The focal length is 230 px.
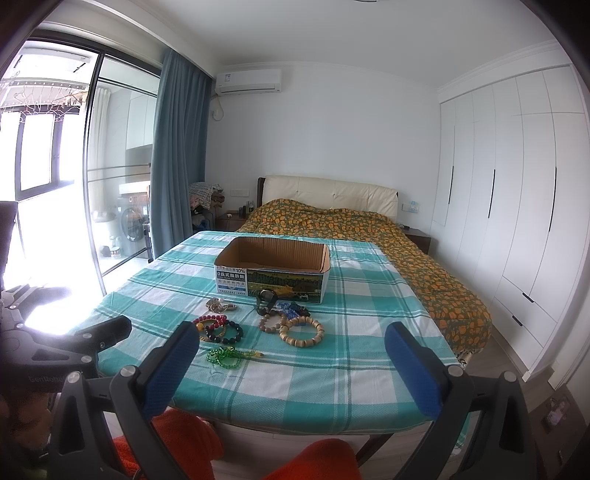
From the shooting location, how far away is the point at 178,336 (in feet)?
0.328

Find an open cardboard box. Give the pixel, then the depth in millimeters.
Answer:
(272, 271), 529 millimeters

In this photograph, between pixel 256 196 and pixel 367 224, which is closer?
pixel 367 224

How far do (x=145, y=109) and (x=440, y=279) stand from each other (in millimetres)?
3659

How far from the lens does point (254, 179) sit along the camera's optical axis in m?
2.758

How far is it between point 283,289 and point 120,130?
3280mm

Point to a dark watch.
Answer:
(266, 301)

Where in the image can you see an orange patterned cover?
(369,236)

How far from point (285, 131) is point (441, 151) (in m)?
2.118

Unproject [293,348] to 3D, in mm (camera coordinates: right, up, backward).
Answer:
(5, -175, -402)

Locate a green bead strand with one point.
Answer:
(227, 355)

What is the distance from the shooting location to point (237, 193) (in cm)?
284.0

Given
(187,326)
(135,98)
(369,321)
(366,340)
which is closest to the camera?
(187,326)

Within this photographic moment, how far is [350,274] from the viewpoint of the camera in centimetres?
72.1

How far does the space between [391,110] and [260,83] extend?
1673mm

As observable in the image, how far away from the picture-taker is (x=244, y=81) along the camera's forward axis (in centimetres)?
212.9

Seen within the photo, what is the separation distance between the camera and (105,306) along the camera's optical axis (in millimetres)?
432

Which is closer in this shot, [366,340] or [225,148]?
[366,340]

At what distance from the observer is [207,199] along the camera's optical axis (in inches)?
98.88

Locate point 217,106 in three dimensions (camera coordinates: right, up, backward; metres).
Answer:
(-0.976, 1.980, -2.439)

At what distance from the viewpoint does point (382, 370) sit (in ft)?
1.127
